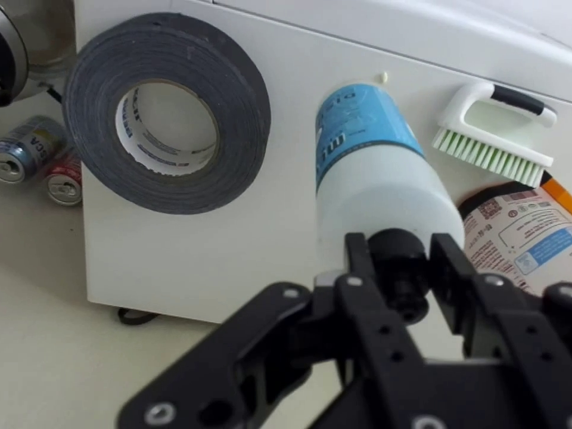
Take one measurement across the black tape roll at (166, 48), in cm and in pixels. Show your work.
Physical size: about 14.7 cm
Opposite edges: (67, 84), (266, 140)
Size in pixels = sqrt((266 - 67)^2 + (140 - 84)^2) = 207 px
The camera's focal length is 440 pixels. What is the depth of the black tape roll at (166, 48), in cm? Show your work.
Depth = focal length * physical size / size in pixels = 440 * 14.7 / 207 = 31.2 cm
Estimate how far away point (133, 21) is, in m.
0.31
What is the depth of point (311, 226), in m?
0.44
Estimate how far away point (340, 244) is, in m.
0.18
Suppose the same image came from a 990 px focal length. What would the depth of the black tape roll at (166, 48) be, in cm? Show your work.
Depth = focal length * physical size / size in pixels = 990 * 14.7 / 207 = 70.3 cm
